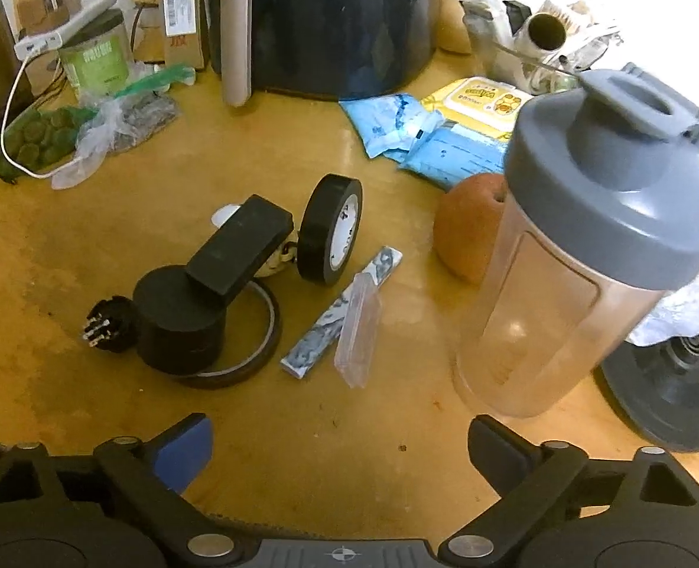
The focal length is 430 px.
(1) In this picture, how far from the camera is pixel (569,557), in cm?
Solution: approximately 4.9 cm
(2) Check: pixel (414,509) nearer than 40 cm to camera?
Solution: yep
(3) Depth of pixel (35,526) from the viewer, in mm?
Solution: approximately 47 mm
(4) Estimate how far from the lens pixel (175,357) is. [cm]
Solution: approximately 23.7 cm
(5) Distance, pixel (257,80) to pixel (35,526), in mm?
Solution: approximately 501 mm
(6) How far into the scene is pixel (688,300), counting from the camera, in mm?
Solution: approximately 204 mm
